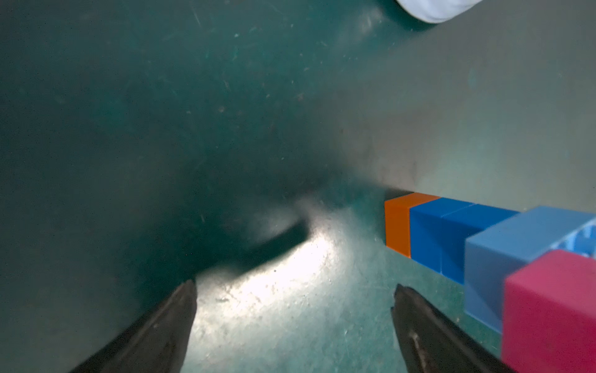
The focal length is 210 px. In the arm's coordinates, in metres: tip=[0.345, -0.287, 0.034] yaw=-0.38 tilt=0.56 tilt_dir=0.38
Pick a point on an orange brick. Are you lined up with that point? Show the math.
Orange brick: pixel (398, 206)
Spot straight below the gripper: (279, 276)
Offset right in the picture ≈ 0.074 m
Offset up in the picture ≈ 0.032 m
Picture right, in the arm's axes = (cos(yaw), sin(yaw)) = (cos(-0.38), sin(-0.38)) = (0.929, -0.371)
Picture up, in the arm's axes = (-sin(yaw), cos(yaw)) = (0.371, 0.929)
Move = offset right × picture right + offset up × picture up = 0.074 × (0.929, -0.371) + 0.032 × (0.371, 0.929) = (0.081, 0.002) m
Goal = tip + move = (0.345, -0.287) + (0.081, 0.002) = (0.426, -0.285) m
Length of the move = √(0.081² + 0.002²) = 0.081 m
Lined up (within 0.02 m)? 0.081 ≥ 0.02, so no
